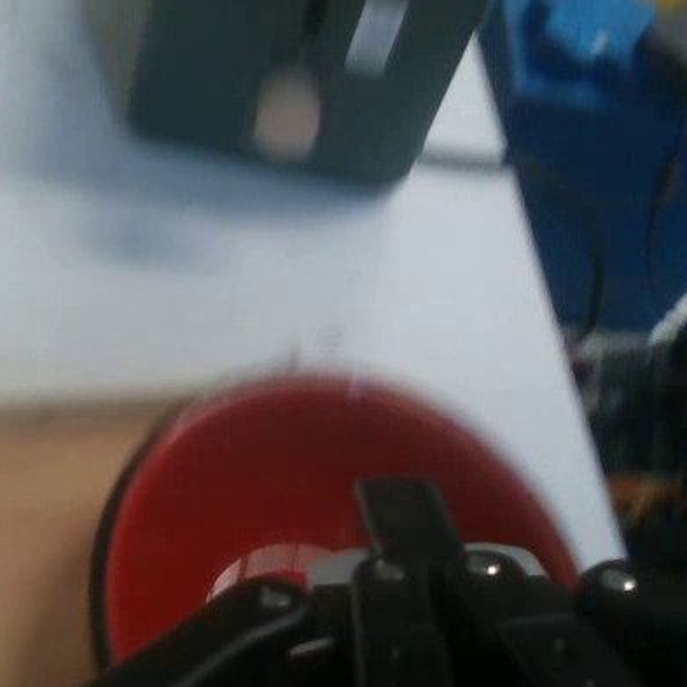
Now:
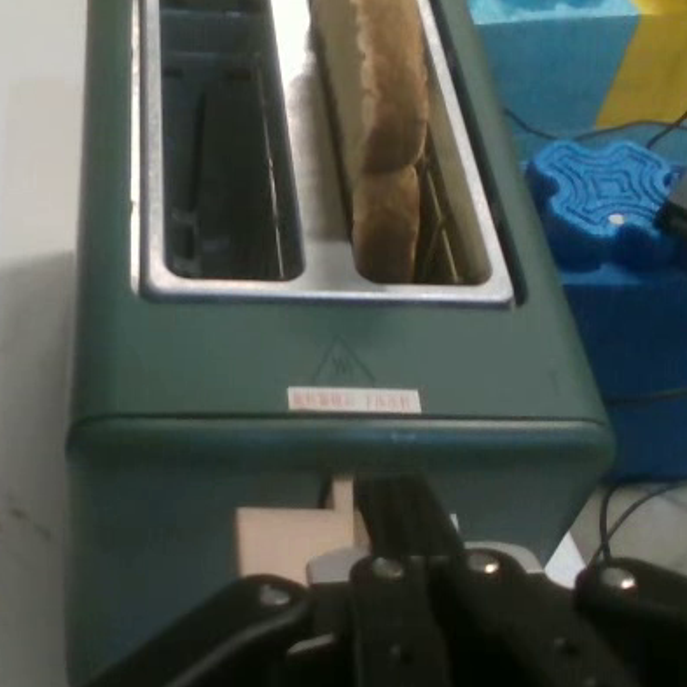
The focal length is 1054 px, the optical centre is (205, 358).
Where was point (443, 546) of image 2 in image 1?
on the gripper
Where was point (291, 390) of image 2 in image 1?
out of view
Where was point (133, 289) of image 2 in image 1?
out of view
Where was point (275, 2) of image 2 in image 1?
out of view
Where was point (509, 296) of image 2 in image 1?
out of view
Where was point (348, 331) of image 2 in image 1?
out of view
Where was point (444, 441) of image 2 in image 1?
out of view
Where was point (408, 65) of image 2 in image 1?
out of view
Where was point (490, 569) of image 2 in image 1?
on the gripper
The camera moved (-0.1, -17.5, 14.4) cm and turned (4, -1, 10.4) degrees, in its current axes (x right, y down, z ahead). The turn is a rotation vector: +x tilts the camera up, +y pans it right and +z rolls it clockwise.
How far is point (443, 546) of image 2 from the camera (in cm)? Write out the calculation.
Same point in image 1: it moves with the camera, so can't triangulate
Depth by eye ≈ 15.1 cm
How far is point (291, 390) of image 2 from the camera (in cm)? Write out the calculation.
Same point in image 1: out of view, so can't triangulate
Depth by eye ≈ 24.0 cm
